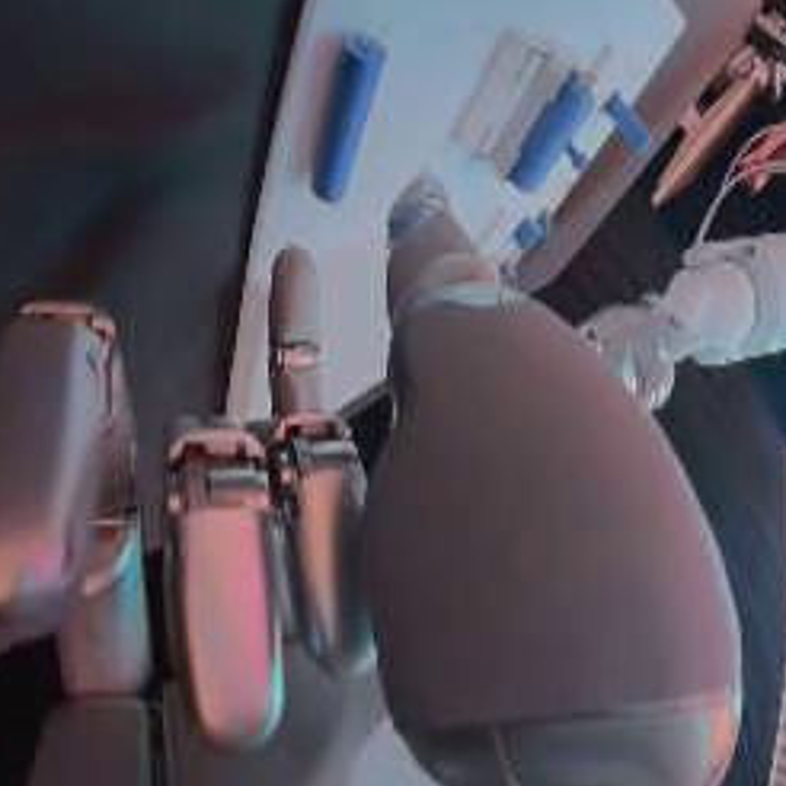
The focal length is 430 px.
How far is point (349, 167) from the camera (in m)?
0.146
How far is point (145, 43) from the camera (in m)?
0.086
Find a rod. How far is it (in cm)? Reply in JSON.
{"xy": [353, 113], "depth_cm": 12.9}
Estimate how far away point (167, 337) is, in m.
0.178
